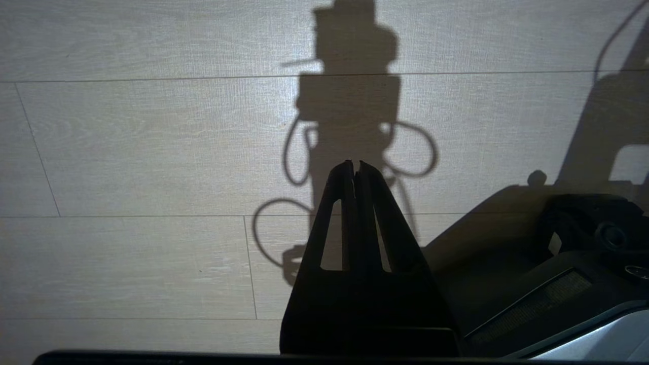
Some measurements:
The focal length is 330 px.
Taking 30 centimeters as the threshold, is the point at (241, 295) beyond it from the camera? Yes
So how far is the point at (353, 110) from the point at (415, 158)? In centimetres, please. Approximately 10.8 centimeters
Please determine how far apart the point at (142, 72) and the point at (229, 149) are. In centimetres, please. Approximately 14.5 centimeters
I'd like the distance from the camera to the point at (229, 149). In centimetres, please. Approximately 45.3 centimeters
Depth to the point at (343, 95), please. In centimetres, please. Approximately 42.6 centimeters
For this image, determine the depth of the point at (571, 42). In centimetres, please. Approximately 39.9 centimeters
